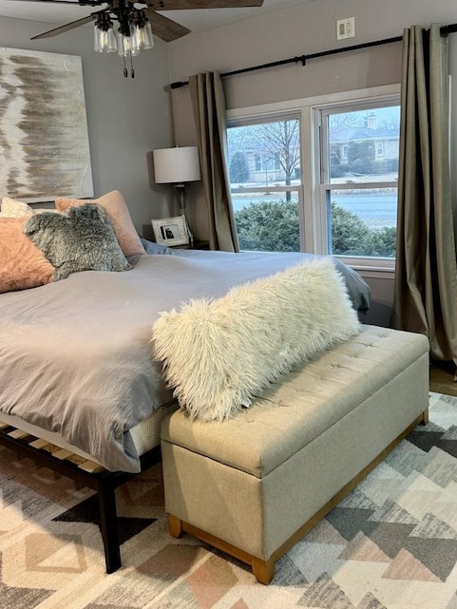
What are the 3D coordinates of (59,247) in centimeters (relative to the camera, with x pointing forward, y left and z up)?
(299, 92, 31)

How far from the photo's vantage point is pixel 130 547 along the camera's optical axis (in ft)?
6.74

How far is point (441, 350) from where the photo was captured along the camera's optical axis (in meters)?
3.53

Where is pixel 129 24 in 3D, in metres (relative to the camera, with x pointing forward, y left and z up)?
(2.42, 0.44, 1.25)

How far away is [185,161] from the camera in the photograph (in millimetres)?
4314

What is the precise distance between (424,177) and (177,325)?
2076 millimetres

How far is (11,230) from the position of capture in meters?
2.98

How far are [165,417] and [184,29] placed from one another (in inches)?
74.1

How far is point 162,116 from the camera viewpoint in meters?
4.58

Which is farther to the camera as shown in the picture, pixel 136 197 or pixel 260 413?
pixel 136 197

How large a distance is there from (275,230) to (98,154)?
1.48 meters

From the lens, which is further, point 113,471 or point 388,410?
point 388,410

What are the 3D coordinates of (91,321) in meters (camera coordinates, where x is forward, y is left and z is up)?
(2.18, 0.54, -0.07)

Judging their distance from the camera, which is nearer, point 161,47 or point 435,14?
point 435,14

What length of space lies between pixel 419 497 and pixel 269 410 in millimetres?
767

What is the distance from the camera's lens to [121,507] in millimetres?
2293

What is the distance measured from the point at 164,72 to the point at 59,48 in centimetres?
99

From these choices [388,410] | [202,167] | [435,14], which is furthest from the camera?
[202,167]

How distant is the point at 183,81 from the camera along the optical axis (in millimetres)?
4468

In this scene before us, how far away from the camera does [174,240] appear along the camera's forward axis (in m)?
4.41

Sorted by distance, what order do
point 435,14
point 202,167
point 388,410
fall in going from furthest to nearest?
1. point 202,167
2. point 435,14
3. point 388,410

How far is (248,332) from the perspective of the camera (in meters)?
2.07

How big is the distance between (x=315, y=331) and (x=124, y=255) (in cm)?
151
